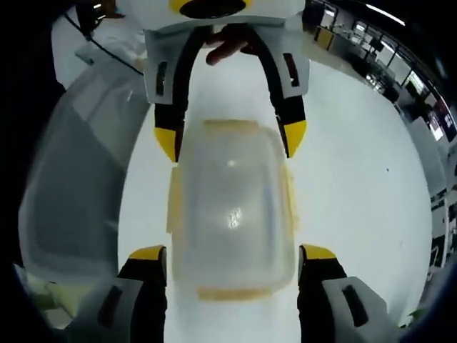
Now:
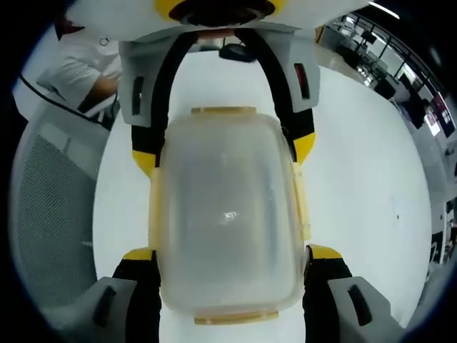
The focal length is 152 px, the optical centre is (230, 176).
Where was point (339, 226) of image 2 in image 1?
[329, 149]
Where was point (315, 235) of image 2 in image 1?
[309, 148]
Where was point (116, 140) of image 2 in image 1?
hidden
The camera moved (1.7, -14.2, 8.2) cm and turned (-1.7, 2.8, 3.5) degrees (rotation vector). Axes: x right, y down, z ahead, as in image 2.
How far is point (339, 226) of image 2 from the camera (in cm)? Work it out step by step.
Same point in image 1: (329, 149)
Lens distortion: too large to triangulate
Depth ≈ 16.7 cm
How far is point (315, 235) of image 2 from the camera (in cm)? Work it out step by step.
Same point in image 1: (309, 148)
Lens distortion: too large to triangulate
Depth ≈ 16.3 cm
